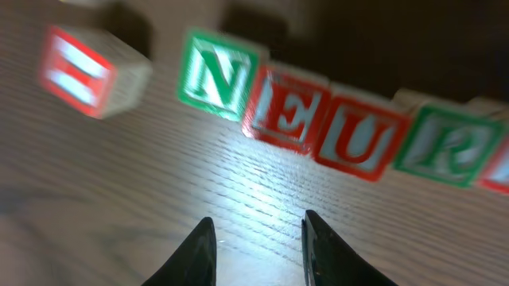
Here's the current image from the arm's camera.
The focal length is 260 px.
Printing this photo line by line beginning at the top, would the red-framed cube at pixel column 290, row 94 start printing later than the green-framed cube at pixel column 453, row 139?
no
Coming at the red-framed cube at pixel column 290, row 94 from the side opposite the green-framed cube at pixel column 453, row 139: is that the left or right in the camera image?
left
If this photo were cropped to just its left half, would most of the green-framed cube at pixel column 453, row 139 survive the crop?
no
